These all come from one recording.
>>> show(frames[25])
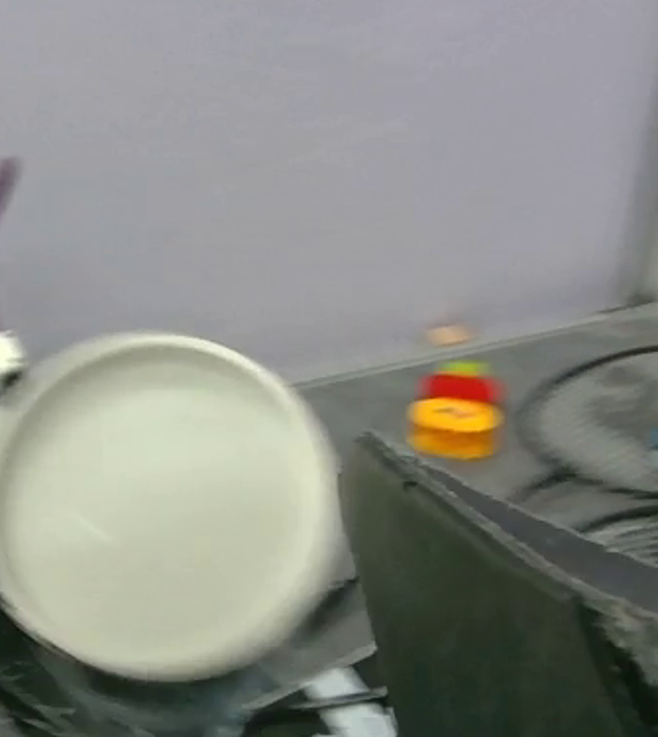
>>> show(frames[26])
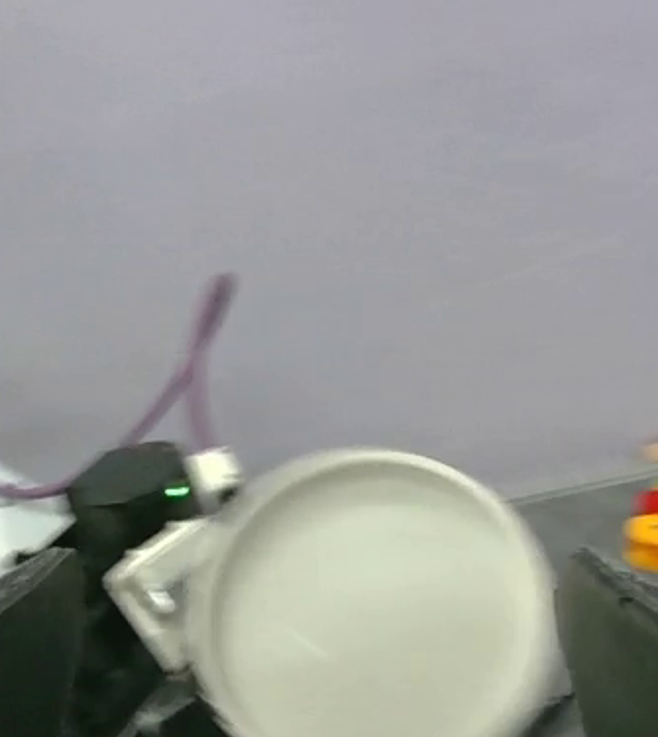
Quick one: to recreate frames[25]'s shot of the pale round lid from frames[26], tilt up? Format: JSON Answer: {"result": "no"}
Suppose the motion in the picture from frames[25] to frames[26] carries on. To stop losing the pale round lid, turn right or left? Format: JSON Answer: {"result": "right"}
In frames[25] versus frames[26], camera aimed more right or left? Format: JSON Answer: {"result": "right"}
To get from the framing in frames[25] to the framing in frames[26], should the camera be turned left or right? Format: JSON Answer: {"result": "left"}
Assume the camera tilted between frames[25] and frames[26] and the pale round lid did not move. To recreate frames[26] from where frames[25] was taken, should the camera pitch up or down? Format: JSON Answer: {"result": "up"}
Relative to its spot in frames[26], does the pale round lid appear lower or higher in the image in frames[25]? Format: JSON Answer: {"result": "higher"}
